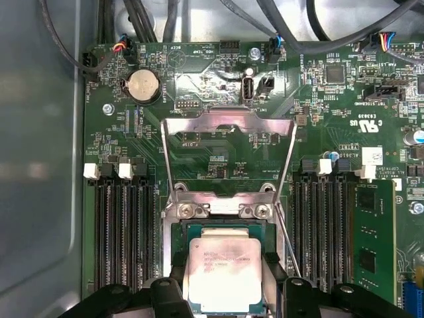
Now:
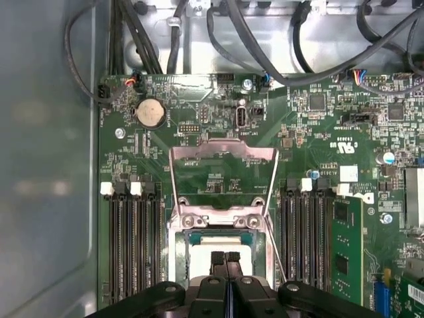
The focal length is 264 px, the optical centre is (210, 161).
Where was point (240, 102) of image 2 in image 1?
[247, 71]
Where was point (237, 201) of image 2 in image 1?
[243, 187]
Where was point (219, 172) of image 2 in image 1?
[222, 154]
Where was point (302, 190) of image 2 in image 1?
[320, 173]
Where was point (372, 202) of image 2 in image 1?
[400, 189]
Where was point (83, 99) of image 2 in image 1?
[67, 70]
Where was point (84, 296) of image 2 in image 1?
[64, 296]
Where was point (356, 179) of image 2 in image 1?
[380, 163]
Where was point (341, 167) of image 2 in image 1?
[363, 148]
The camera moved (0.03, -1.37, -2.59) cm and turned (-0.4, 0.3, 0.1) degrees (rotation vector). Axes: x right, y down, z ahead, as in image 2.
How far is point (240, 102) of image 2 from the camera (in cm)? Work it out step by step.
Same point in image 1: (247, 71)
Lens distortion: small
Corrected for the turn = (247, 71) rotated by (0.4, -0.3, -0.1) degrees = (246, 69)
Parallax in y = 69 - 102 = -33 px
Pixels from centre = 69 - 161 = -92 px
Depth = (focal length · move down - pixels from centre · move ahead) / parallax = (264 · (-1.37) - (-92) · (-2.59)) / (-33) = (-361.68 - 238.28) / (-33) = -599.96 / (-33) = 18.2 cm
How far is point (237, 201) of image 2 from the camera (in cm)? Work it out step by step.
Same point in image 1: (243, 187)
Lens distortion: small
Corrected for the turn = (243, 187) rotated by (0.4, -0.3, -0.1) degrees = (242, 185)
Parallax in y = 185 - 201 = -16 px
Pixels from centre = 185 - 161 = 24 px
Depth = (focal length · move down - pixels from centre · move ahead) / parallax = (264 · (-1.37) - 24 · (-2.59)) / (-16) = (-361.68 - (-62.16)) / (-16) = -299.52 / (-16) = 18.7 cm
